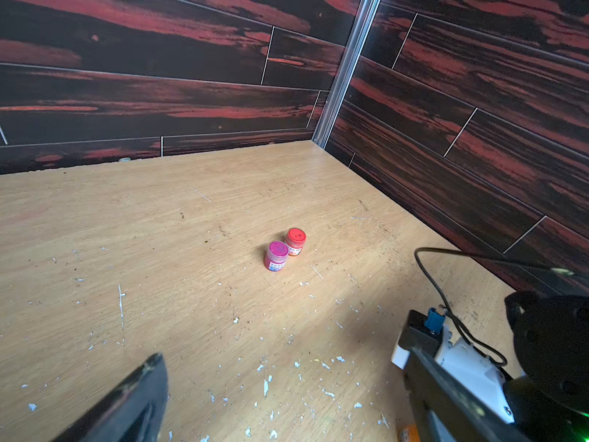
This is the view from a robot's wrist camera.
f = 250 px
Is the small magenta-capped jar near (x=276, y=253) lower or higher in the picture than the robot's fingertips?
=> Higher
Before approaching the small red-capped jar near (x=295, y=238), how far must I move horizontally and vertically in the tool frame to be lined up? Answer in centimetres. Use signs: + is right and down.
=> 2.0, 11.6
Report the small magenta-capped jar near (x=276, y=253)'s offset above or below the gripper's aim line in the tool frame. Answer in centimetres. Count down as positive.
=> 11.6
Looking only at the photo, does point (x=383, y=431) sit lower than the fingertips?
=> Yes
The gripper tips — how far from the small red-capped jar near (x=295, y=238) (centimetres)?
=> 31.4
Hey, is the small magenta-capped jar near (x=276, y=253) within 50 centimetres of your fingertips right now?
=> Yes
